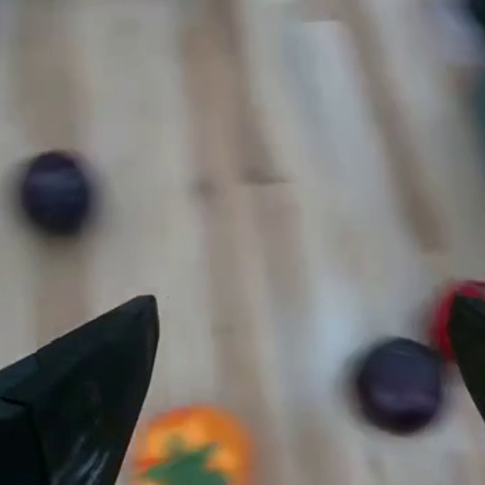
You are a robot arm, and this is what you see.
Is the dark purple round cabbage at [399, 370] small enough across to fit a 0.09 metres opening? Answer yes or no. Yes
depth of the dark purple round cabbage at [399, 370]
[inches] ~11.3 inches
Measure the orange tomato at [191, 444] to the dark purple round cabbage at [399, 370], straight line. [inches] ~5.4 inches
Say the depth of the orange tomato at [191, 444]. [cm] ~25.6 centimetres
